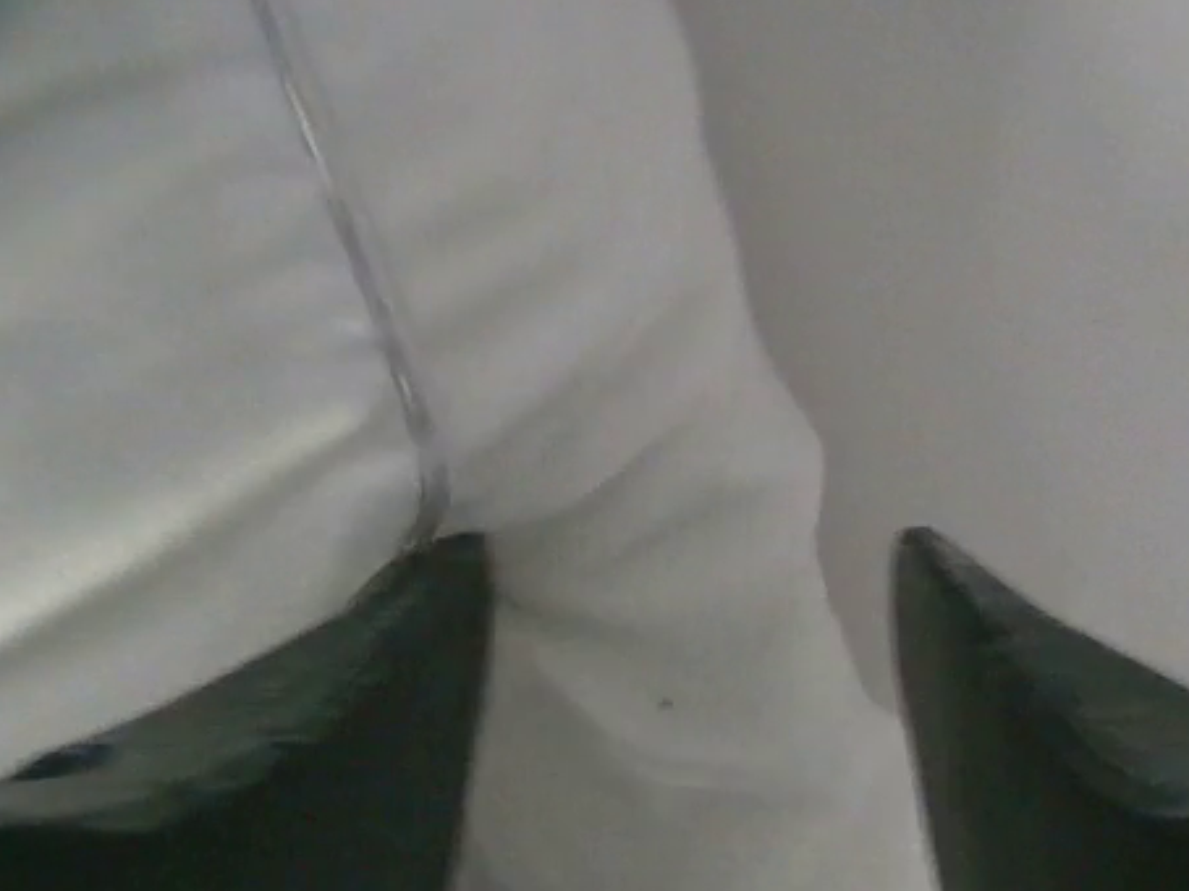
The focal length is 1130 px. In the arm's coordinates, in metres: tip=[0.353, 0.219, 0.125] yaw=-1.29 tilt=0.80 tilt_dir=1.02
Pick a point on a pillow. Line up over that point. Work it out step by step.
Pillow: at (69, 473)
Spot straight below the gripper: (741, 512)
Error right in the image ≈ -0.052 m
Error up in the image ≈ 0.017 m
Image right, in the arm's axes = (cos(yaw), sin(yaw)) = (cos(-1.29), sin(-1.29)) = (0.277, -0.961)
Image up, in the arm's axes = (-sin(yaw), cos(yaw)) = (0.961, 0.277)
Move = error right × image right + error up × image up = -0.052 × (0.277, -0.961) + 0.017 × (0.961, 0.277) = (0.002, 0.055) m
Target = tip + move = (0.353, 0.219) + (0.002, 0.055) = (0.355, 0.274) m
Length of the move = √(0.002² + 0.055²) = 0.055 m
Lined up before moving (within 0.02 m)? 0.055 ≥ 0.02, so no
